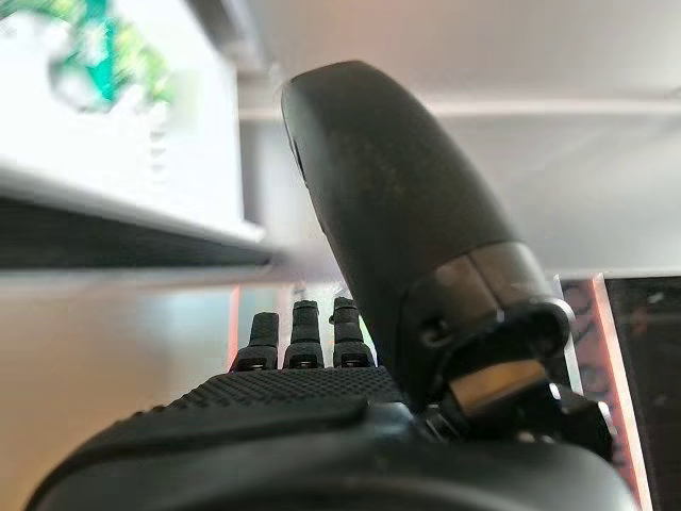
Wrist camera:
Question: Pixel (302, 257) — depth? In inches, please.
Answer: Looks like 26.1 inches.

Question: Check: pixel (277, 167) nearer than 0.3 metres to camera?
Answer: no

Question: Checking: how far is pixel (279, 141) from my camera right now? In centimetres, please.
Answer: Estimated at 66.5 centimetres.

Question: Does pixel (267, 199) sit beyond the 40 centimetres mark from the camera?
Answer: yes

